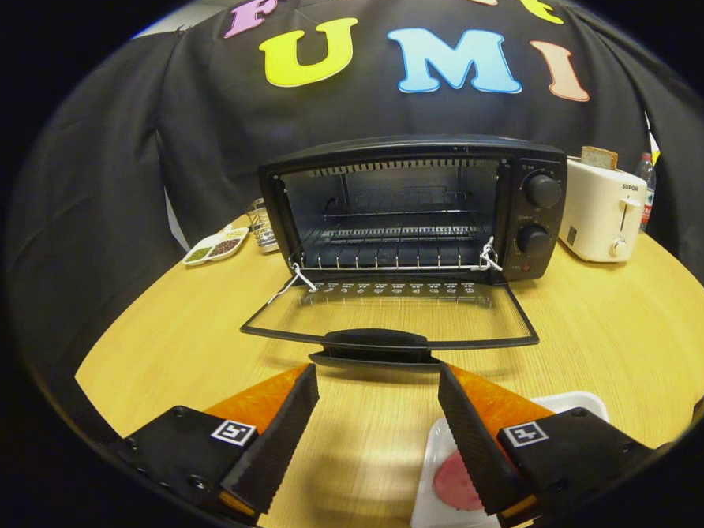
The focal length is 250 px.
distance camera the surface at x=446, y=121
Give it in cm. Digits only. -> 50.8
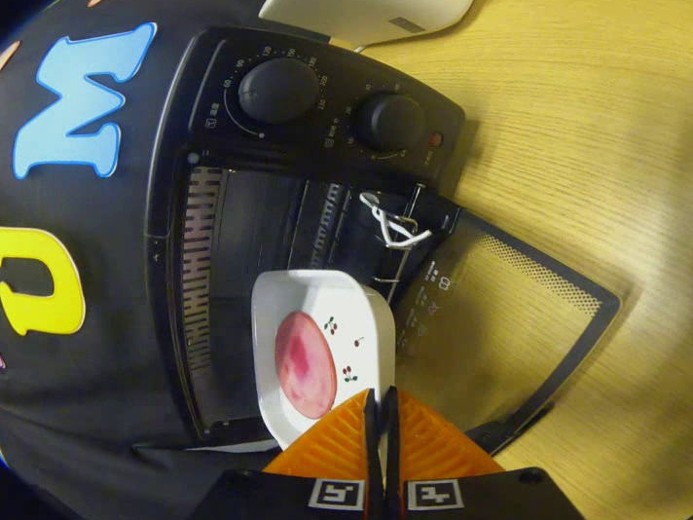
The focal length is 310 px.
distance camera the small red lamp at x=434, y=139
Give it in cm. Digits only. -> 17.5
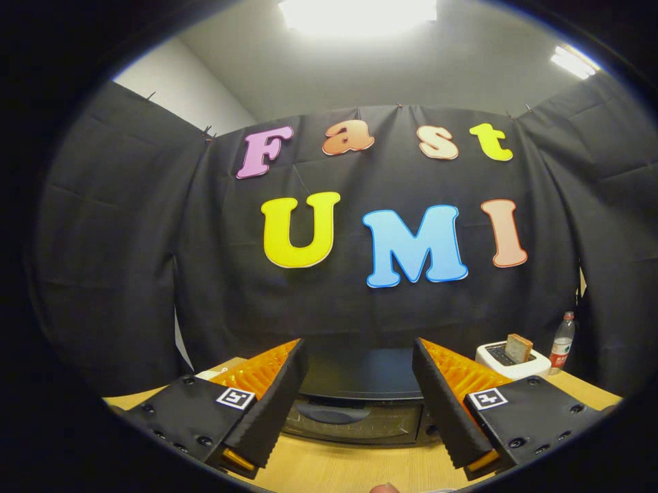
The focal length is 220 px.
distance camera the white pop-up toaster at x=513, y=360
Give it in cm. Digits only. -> 26.9
